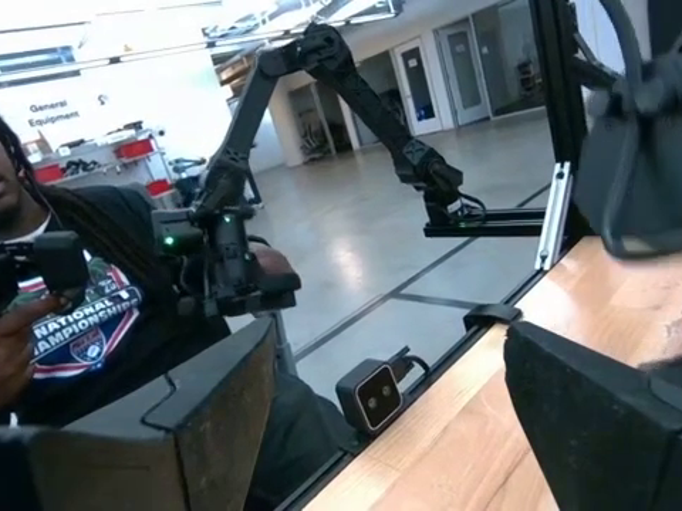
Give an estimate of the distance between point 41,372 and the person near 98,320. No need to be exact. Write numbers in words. eleven centimetres
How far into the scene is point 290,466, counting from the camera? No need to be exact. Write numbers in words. sixty-nine centimetres
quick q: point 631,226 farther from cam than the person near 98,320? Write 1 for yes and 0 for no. 0
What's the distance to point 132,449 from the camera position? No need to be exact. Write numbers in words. five centimetres
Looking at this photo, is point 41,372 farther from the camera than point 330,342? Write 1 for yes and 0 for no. 0
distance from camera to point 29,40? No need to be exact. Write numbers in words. four hundred sixty-six centimetres
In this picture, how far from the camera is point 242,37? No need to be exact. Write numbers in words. five hundred thirty-three centimetres
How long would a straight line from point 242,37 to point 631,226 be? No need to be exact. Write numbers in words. five hundred eighty-seven centimetres
